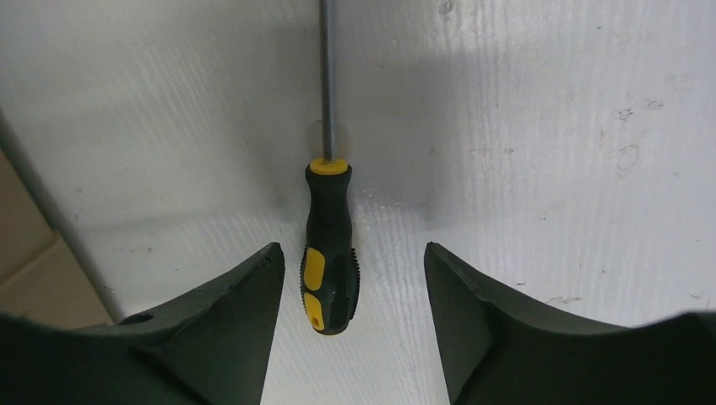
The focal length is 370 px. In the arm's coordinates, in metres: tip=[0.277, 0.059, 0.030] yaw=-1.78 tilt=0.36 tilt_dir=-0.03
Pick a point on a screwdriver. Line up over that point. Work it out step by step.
Screwdriver: pixel (329, 263)
Going straight down, the gripper lands at: (356, 240)
Offset right in the picture ≈ -0.010 m
Offset up in the picture ≈ -0.005 m
Picture right, in the arm's axes = (cos(yaw), sin(yaw)) = (cos(-1.78), sin(-1.78)) = (-0.208, -0.978)
Picture up, in the arm's axes = (-sin(yaw), cos(yaw)) = (0.978, -0.208)
Move = offset right × picture right + offset up × picture up = -0.010 × (-0.208, -0.978) + (-0.005) × (0.978, -0.208) = (-0.003, 0.011) m
Target = tip + move = (0.277, 0.059) + (-0.003, 0.011) = (0.274, 0.070) m
Distance to move = √((-0.003)² + 0.011²) = 0.011 m
Lined up before the move (within 0.02 m)? 0.011 < 0.02, so yes
